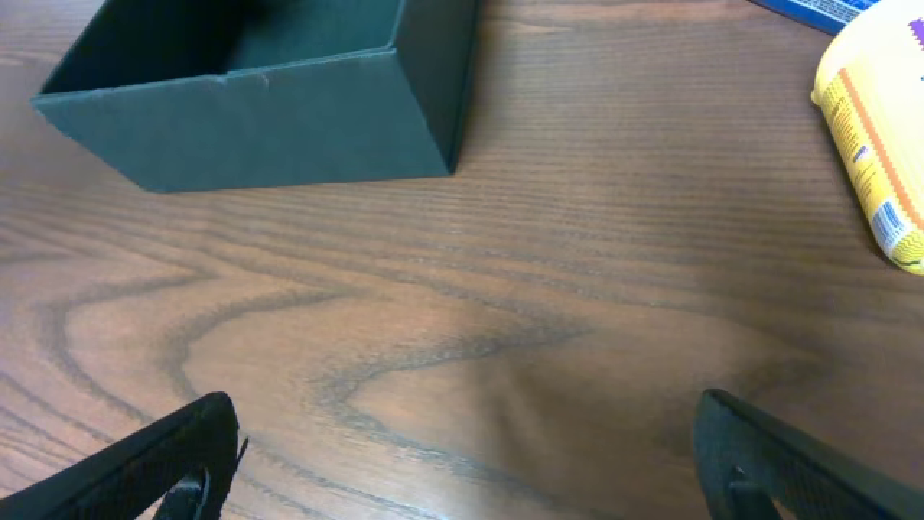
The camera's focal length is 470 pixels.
How far are you from the container at (868,94)? Measure from the fingertips. Report lengths in centimetres. Return JSON.
Answer: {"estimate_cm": 18}
